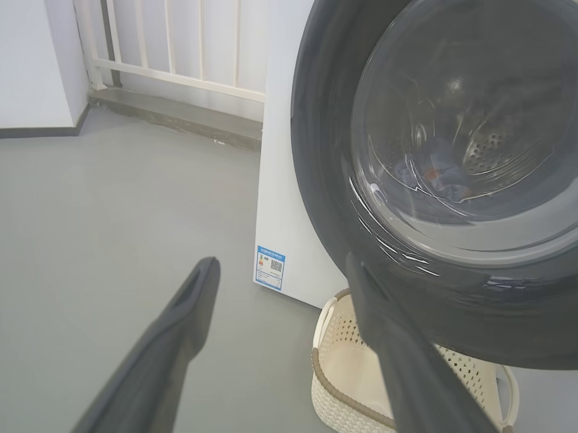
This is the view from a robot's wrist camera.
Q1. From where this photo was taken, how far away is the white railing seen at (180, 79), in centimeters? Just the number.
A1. 139.4

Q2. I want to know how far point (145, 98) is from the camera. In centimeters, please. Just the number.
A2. 150.8

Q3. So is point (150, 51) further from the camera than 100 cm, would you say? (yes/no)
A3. yes

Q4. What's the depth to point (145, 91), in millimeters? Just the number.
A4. 1554

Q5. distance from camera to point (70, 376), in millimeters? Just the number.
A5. 442

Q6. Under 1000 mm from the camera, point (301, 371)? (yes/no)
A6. yes

